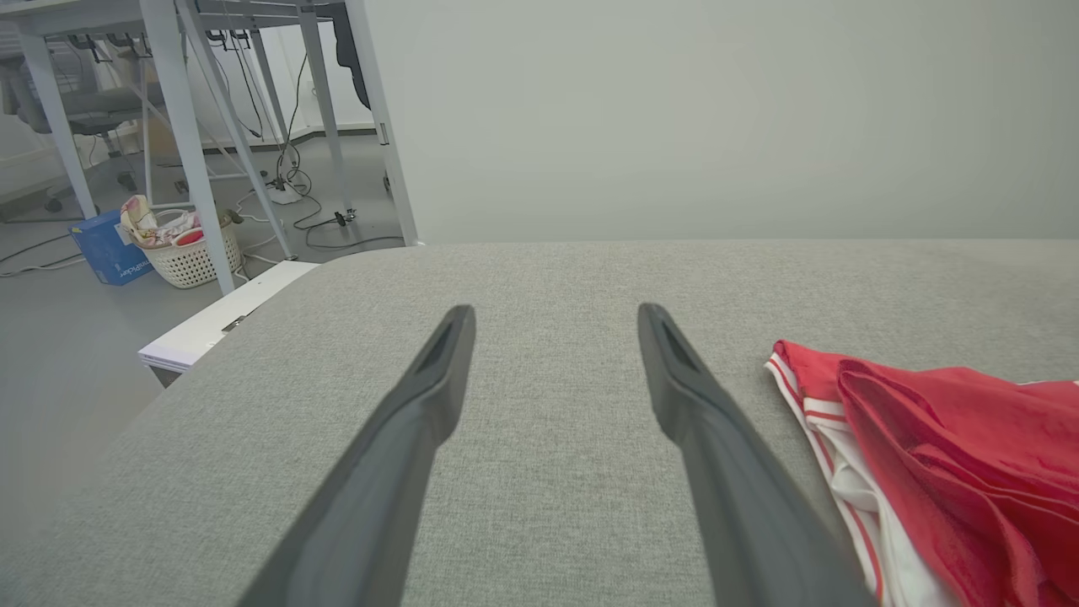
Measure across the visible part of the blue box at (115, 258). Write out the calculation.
True span ~ 21.9 cm
Opposite edges: (92, 218), (128, 281)
Span in pixels = sqrt((128 - 92)**2 + (281 - 218)**2) = 73 px
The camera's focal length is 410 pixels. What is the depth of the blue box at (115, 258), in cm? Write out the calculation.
Depth = focal length * true span / span in pixels = 410 * 21.9 / 73 = 123.0 cm
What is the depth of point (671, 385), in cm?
8.0
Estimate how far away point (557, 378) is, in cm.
27.5
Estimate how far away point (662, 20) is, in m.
0.537
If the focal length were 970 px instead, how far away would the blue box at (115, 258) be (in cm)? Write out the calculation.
Depth = focal length * true span / span in pixels = 970 * 21.9 / 73 = 291.0 cm
